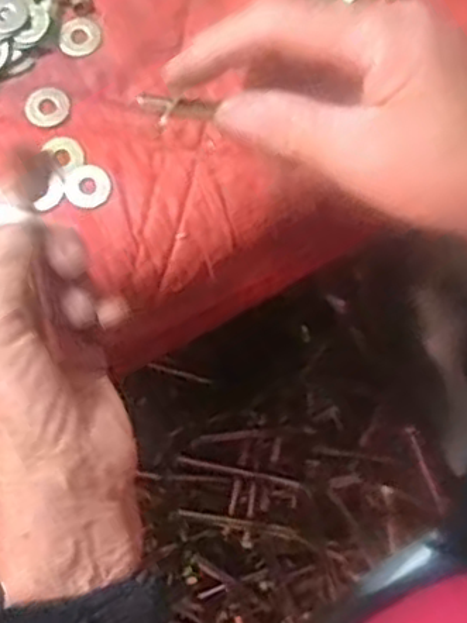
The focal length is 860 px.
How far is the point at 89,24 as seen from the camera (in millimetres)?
428

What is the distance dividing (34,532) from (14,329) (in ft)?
0.226

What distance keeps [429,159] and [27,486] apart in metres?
0.172

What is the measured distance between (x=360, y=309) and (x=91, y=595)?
1.919 feet

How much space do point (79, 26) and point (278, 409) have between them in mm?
402

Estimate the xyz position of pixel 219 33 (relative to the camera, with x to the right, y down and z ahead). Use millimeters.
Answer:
(-5, -95, 288)

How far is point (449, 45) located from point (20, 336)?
17.3cm

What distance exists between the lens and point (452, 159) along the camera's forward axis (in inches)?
11.12

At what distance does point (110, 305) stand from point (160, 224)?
81 mm

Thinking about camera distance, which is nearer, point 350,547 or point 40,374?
point 40,374

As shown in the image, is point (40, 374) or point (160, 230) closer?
point (40, 374)

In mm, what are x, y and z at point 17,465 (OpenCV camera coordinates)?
(-73, 52, 291)

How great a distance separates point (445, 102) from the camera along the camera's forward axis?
0.277 metres

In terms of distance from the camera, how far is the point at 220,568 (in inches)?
28.27

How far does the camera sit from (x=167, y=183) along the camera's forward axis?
0.412 m

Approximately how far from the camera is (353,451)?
31.43 inches

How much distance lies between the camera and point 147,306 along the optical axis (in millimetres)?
411

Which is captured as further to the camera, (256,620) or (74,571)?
(256,620)

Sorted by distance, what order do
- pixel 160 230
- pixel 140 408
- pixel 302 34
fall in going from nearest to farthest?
1. pixel 302 34
2. pixel 160 230
3. pixel 140 408

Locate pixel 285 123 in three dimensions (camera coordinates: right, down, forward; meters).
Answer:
(0.018, -0.065, 0.293)

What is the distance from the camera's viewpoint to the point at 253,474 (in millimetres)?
719

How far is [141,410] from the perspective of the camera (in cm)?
72.2

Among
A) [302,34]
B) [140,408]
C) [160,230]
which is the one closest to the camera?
[302,34]
